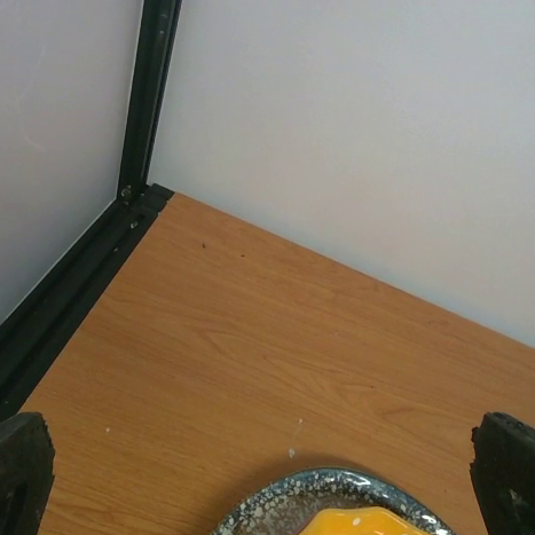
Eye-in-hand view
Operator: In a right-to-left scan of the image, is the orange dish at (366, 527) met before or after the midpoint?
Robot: Before.
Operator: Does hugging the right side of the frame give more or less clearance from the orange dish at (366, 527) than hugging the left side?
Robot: Less.
